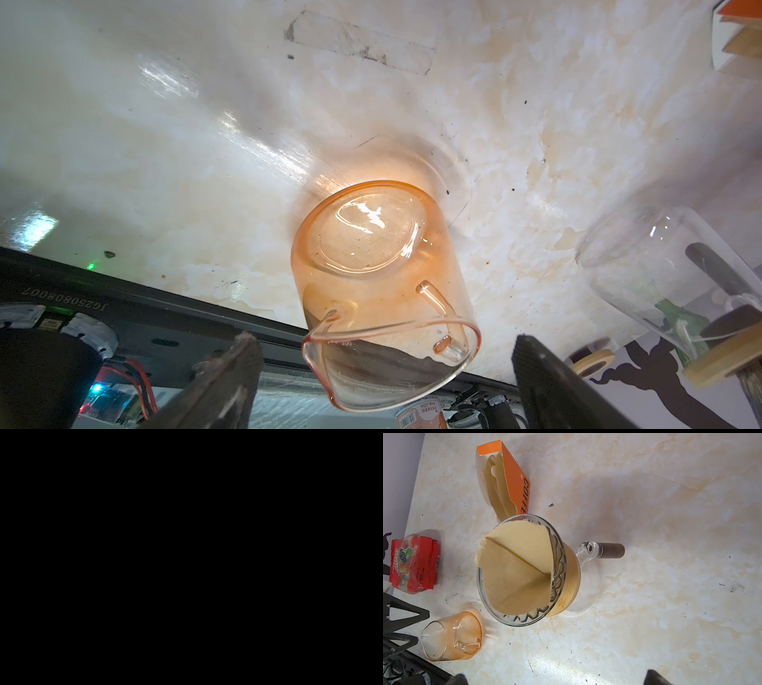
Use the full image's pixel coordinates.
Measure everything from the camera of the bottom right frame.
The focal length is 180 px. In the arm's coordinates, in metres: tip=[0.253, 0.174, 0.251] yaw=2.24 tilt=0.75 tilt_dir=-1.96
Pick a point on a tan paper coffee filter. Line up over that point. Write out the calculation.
Tan paper coffee filter: at (520, 569)
Going straight down, the gripper lands at: (610, 633)
Gap right in the picture ≈ -0.087 m
Gap up in the picture ≈ 0.084 m
Picture right, in the arm's axes = (cos(yaw), sin(yaw)) = (cos(2.24), sin(2.24)) = (-0.620, 0.784)
Picture up, in the arm's axes = (-sin(yaw), cos(yaw)) = (-0.784, -0.620)
Move = gap right × picture right + gap up × picture up = -0.087 × (-0.620, 0.784) + 0.084 × (-0.784, -0.620) = (-0.012, -0.120) m
New position = tip + move = (0.253, 0.174) + (-0.012, -0.120) = (0.241, 0.054) m
Length of the move = √((-0.012)² + (-0.120)²) = 0.121 m
Lined up to begin with (within 0.02 m)? 0.121 ≥ 0.02, so no
